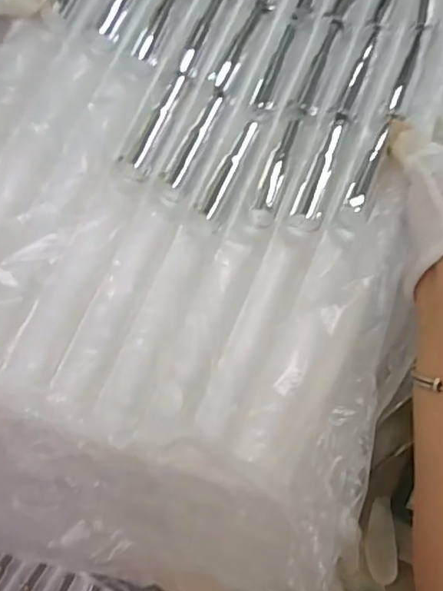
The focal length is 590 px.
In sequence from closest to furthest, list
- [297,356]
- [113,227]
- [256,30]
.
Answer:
[297,356] → [113,227] → [256,30]

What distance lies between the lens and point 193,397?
320 mm

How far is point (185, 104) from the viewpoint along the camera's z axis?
413 millimetres

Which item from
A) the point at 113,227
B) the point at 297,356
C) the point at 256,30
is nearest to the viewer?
the point at 297,356

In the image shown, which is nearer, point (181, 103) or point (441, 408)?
point (441, 408)

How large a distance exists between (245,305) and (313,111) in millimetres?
148

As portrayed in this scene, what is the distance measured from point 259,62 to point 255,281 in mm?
173

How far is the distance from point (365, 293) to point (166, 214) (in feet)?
0.490

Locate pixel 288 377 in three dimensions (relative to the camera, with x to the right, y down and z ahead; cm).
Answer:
(3.5, 4.3, 29.8)

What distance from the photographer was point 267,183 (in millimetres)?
381

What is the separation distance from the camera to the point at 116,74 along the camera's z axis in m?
0.413

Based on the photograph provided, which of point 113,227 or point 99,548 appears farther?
point 113,227

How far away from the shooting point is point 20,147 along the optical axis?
380 mm

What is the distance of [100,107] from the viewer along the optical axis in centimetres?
40.1

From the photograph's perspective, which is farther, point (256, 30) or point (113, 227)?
point (256, 30)

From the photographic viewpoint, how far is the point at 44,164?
38.1cm

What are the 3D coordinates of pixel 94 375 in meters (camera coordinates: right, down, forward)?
(-0.072, 0.048, 0.341)

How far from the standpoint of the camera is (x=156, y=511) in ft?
0.988

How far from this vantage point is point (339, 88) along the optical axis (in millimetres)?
402

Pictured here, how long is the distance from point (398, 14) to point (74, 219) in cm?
26.4

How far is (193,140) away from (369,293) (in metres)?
0.176

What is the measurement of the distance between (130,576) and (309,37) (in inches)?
14.65

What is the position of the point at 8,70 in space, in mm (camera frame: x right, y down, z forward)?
(-131, -138, 389)
